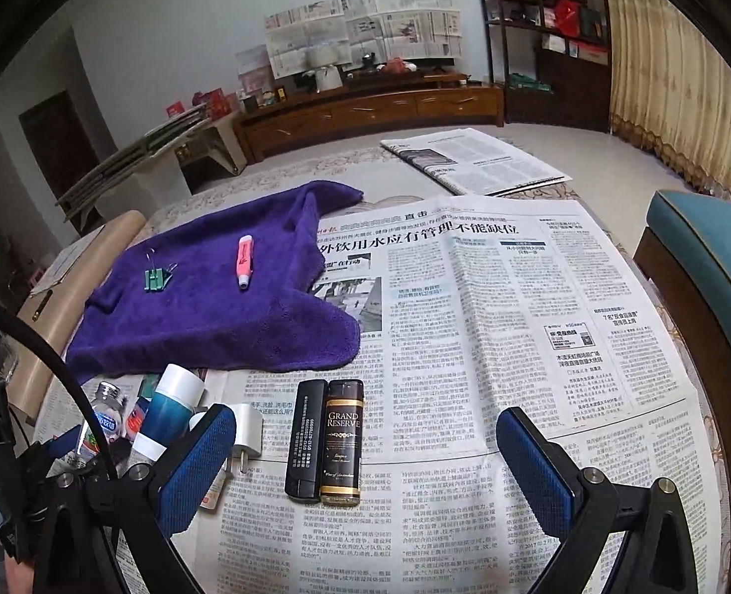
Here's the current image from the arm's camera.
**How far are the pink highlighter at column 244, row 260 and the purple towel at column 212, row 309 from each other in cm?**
6.0

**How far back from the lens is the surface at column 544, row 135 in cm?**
160.4

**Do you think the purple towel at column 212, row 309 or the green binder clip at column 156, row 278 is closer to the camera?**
purple towel

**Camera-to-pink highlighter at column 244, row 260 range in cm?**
29.7

